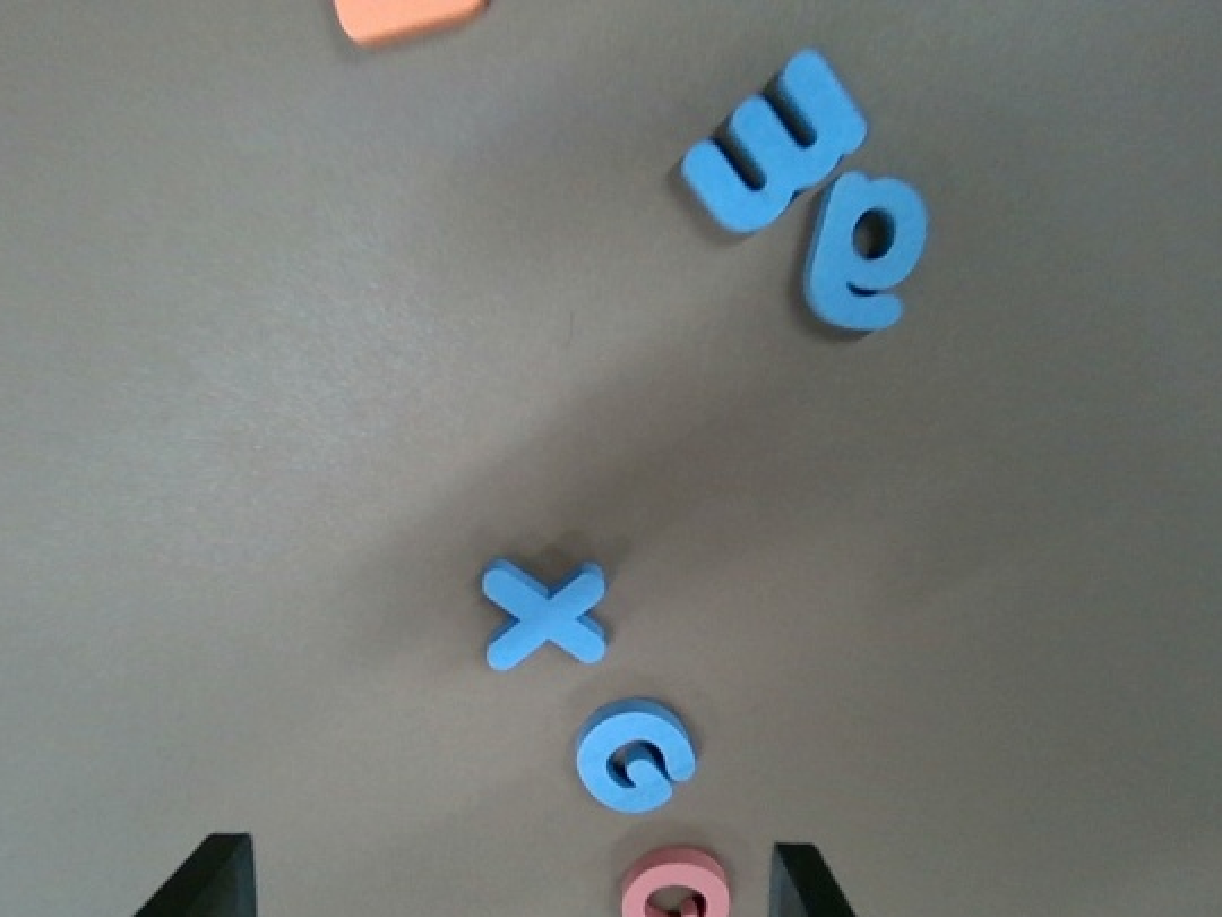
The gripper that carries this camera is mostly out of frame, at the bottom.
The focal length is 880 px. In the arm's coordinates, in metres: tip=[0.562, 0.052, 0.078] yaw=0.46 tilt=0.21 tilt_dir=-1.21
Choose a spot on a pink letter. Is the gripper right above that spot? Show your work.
Pink letter: at (675, 902)
Where the gripper would land: (536, 689)
Gap right in the picture ≈ 0.041 m
Gap up in the picture ≈ -0.074 m
Picture right, in the arm's axes = (cos(yaw), sin(yaw)) = (cos(0.46), sin(0.46)) = (0.896, 0.444)
Picture up, in the arm's axes = (-sin(yaw), cos(yaw)) = (-0.444, 0.896)
Move = gap right * picture right + gap up * picture up = 0.041 * (0.896, 0.444) + (-0.074) * (-0.444, 0.896) = (0.070, -0.048) m
New position = tip + move = (0.562, 0.052) + (0.070, -0.048) = (0.632, 0.004) m
Distance to move = sqrt(0.070^2 + (-0.048)^2) = 0.085 m
Lined up (within 0.02 m)? 0.085 >= 0.02, so no
